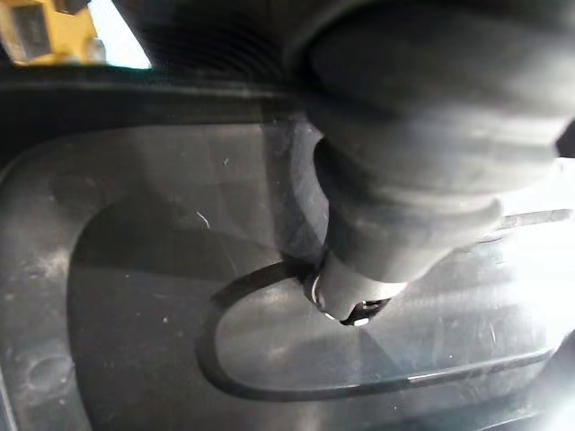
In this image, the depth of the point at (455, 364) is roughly 14.4 centimetres.
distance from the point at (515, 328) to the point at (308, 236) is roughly 13.0 centimetres
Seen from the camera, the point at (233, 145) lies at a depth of 10.1 centimetres.
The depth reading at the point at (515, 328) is 14.7 centimetres.
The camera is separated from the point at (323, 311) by 10.3 centimetres.
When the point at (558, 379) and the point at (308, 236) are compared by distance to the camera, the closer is the point at (308, 236).
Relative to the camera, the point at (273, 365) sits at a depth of 12.5 centimetres.
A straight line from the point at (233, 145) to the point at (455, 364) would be 15.6 centimetres long.
